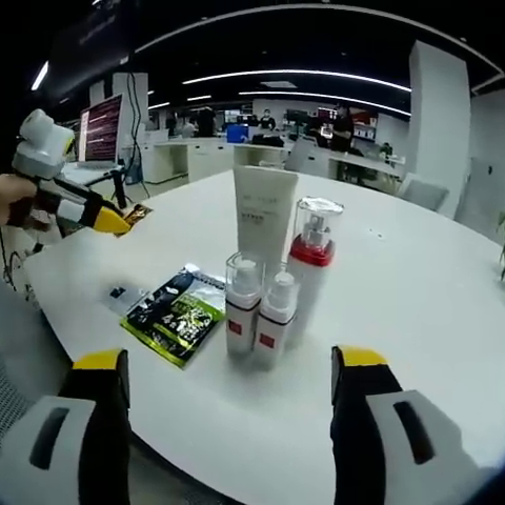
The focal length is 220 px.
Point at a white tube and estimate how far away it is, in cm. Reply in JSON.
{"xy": [264, 189], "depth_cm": 19.1}
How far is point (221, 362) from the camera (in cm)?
22.8
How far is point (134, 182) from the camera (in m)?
3.637
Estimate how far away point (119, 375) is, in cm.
7.8
